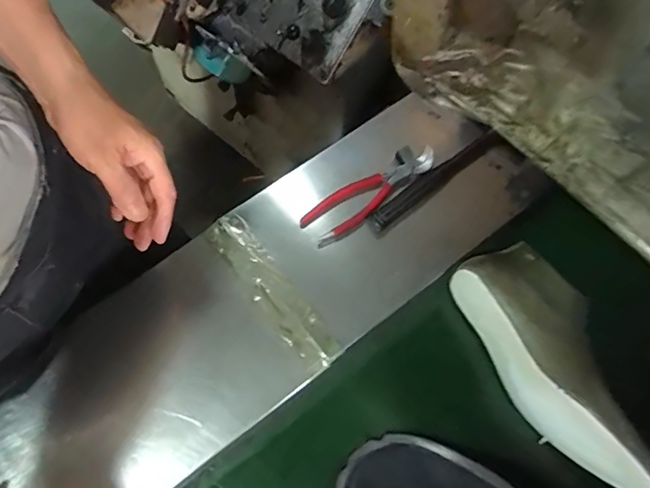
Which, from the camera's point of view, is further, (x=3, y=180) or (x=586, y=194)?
(x=3, y=180)

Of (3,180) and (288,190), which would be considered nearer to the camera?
(3,180)

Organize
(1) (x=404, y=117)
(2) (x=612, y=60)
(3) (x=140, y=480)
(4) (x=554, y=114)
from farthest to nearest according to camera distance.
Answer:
(1) (x=404, y=117)
(3) (x=140, y=480)
(4) (x=554, y=114)
(2) (x=612, y=60)

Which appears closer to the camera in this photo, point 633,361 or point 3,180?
point 3,180

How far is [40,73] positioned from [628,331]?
25.91 inches

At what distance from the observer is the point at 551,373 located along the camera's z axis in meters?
0.513

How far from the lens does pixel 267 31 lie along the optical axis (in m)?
0.809

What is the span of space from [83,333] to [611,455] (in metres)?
0.613

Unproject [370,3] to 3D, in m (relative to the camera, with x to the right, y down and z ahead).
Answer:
(0.065, -0.353, 0.725)

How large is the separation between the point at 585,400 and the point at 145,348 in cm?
51.0

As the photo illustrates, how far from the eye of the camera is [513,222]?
0.633 metres

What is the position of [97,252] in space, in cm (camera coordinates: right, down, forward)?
(-27.0, 1.1, 56.0)

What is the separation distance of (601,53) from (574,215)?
0.475 metres

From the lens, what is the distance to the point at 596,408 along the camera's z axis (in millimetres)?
488

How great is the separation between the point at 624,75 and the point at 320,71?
2.159 ft

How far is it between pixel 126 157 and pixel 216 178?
1.180m

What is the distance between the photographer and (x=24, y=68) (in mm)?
354

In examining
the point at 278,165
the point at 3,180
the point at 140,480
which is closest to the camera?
the point at 3,180

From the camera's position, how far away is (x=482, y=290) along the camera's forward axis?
0.564 m

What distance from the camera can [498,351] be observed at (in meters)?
0.567

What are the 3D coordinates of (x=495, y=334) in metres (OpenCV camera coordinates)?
(0.186, 0.100, 0.563)

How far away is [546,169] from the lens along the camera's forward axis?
0.764 feet

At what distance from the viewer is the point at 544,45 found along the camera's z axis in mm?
192
